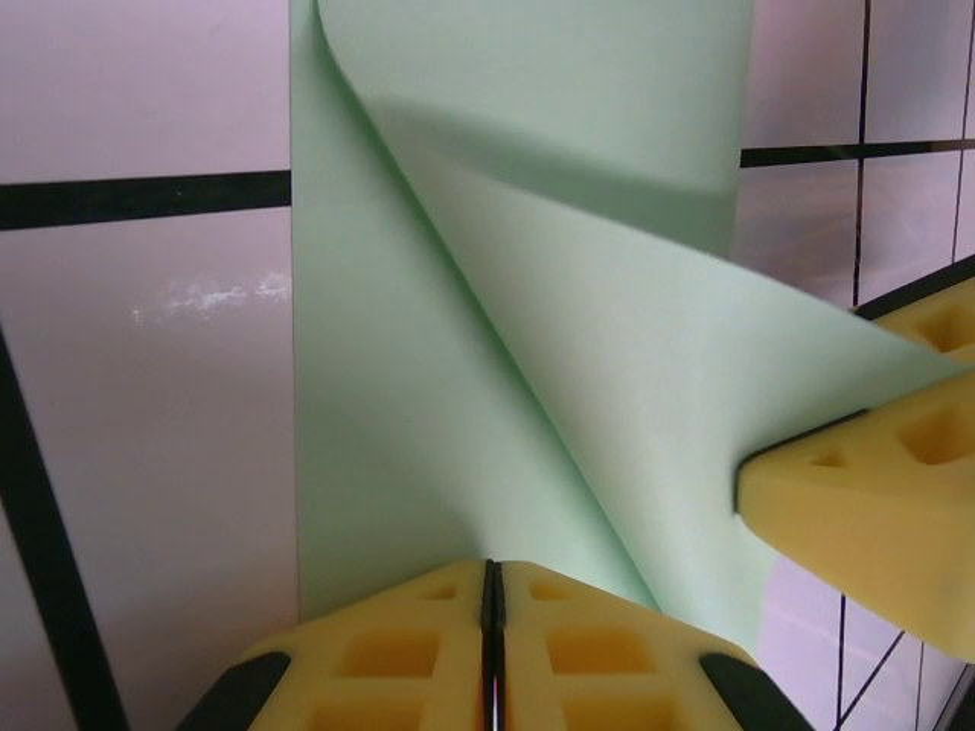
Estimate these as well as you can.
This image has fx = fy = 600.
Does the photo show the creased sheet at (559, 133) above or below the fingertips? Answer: above
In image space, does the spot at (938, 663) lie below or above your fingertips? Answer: below
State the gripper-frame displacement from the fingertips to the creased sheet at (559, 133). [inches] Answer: 0.4 inches to the right, 2.5 inches up, 1.3 inches forward
